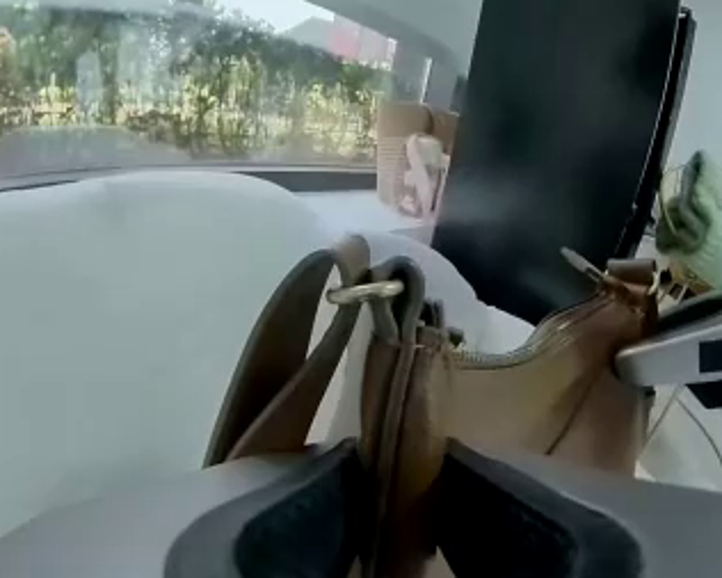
How far does the camera sit from the spot at pixel (682, 28)? Report lengths in millimetres. A rough figure will do. Format: JSON Answer: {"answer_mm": 482}
What distance is the spot at pixel (174, 268) from the camera at? Report lengths in millimetres. A rough figure will do. Format: JSON Answer: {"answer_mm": 268}
Which sits in front relative to the camera, the spot at pixel (250, 225) or the spot at pixel (492, 62)? Format: JSON Answer: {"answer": "spot at pixel (250, 225)"}
Compared with the spot at pixel (400, 350), is the spot at pixel (266, 225) closer to the camera? Format: JSON Answer: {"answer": false}
So how far away from us is the spot at pixel (679, 174) in this picture? Report lengths in millimetres. A rough figure will do. Format: JSON Answer: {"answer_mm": 617}
How much distance lies between the spot at pixel (174, 268) and the spot at pixel (679, 174), point to point? Report lengths in millimetres. A rough figure will do. Format: JSON Answer: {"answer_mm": 1031}
